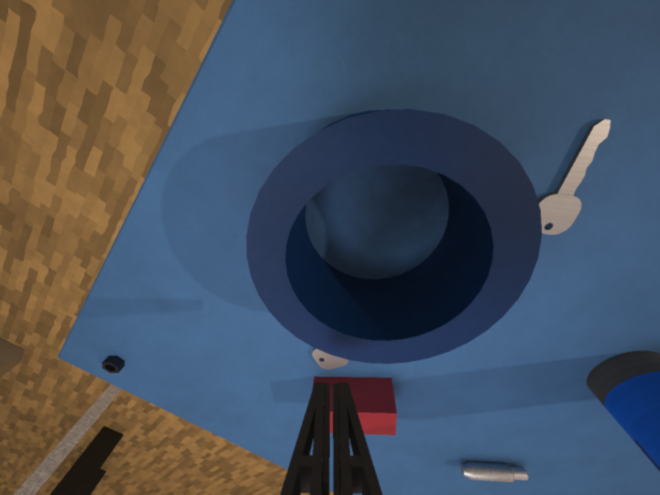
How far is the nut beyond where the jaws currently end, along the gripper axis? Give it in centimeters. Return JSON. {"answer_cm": 9.0}
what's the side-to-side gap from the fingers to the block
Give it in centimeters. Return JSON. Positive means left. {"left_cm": -2.6}
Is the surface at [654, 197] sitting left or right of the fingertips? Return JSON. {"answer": "right"}
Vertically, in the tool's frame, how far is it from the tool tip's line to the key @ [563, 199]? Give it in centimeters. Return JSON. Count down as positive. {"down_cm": -6.8}
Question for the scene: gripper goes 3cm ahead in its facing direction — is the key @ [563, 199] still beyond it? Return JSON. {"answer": true}
